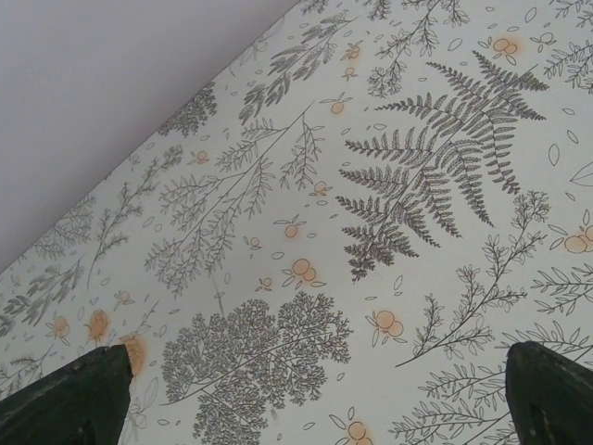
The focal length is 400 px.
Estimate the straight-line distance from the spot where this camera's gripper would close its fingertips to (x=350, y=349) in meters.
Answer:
0.139

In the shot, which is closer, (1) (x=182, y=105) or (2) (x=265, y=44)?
(2) (x=265, y=44)

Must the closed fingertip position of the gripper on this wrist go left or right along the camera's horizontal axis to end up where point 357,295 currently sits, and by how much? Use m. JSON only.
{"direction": "right", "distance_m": 0.031}

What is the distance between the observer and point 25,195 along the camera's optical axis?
0.320 metres

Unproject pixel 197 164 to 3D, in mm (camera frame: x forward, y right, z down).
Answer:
(300, -73, -43)

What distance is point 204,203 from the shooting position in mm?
289

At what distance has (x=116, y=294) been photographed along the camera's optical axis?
0.298m

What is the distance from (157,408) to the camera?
0.263 meters

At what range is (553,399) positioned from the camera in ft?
0.243

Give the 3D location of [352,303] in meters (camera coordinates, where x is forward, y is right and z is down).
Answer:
(0.232, 0.033, 0.047)

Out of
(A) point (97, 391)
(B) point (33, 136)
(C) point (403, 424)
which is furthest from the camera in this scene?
(B) point (33, 136)

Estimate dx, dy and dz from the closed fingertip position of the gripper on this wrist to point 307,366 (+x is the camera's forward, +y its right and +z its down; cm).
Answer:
(13.8, 0.2, 5.0)

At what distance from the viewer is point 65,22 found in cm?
24.8

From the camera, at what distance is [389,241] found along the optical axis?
9.16 inches

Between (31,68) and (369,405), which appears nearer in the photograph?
(369,405)

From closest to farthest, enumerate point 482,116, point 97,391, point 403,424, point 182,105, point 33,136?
point 97,391 < point 403,424 < point 482,116 < point 33,136 < point 182,105

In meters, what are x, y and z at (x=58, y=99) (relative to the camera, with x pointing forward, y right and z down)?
(0.279, -0.164, -0.085)

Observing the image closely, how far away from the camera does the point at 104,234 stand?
318 mm

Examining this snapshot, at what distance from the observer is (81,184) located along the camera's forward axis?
33.6 centimetres

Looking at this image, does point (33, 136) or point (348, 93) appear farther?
point (33, 136)

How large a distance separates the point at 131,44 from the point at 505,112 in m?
0.246

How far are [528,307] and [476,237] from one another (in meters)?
0.043

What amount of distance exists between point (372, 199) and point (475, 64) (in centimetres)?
10.4

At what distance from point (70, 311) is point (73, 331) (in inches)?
0.61

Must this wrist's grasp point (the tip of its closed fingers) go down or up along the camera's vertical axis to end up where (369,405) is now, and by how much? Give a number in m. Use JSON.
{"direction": "down", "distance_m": 0.065}

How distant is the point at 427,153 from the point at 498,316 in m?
0.099

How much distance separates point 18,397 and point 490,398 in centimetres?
20.0
